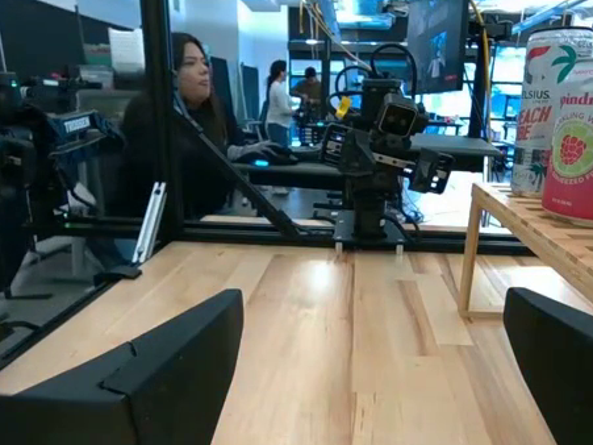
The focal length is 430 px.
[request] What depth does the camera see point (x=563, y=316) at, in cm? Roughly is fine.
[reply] Estimated at 8 centimetres.
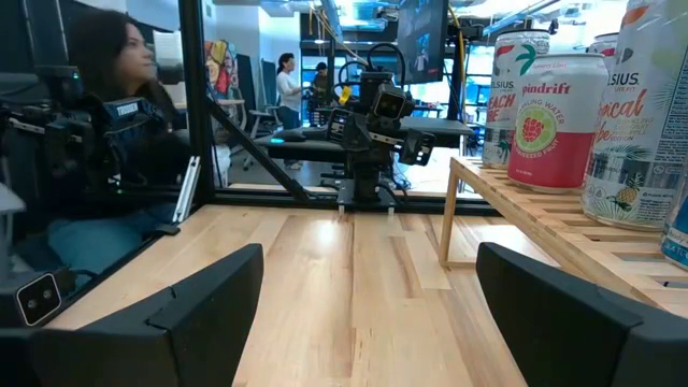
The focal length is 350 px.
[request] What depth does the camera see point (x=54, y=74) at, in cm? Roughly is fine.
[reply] Estimated at 59 centimetres.
